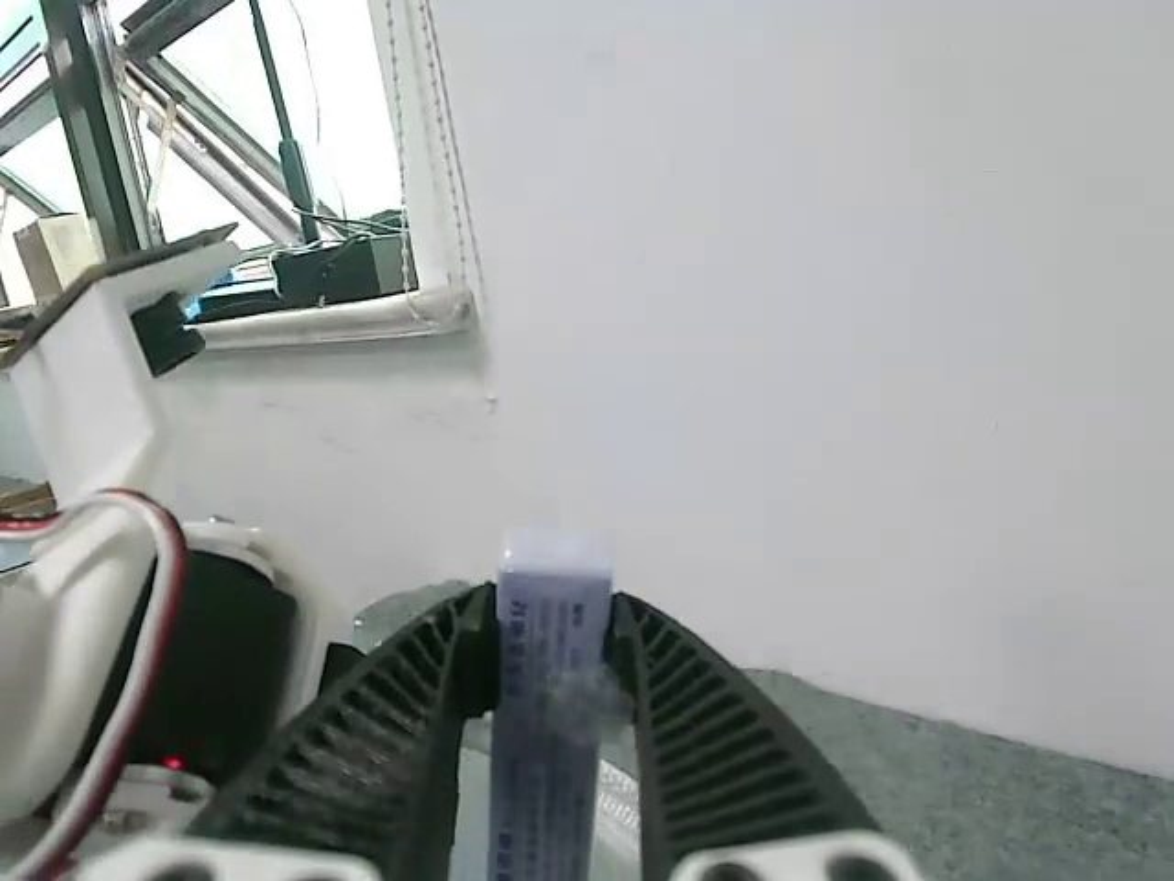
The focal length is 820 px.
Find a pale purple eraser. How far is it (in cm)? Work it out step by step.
Location: (547, 736)
Edges: (498, 708), (600, 712)
Size in the image = √((600 − 498)² + (712 − 708)²) = 102 px
Physical size ≈ 1.6 cm
Depth = focal length × physical size ÷ size in the image = 820 × 1.6 ÷ 102 = 12.9 cm
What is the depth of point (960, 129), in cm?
40.1
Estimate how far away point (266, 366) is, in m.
0.874
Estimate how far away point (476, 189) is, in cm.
61.1
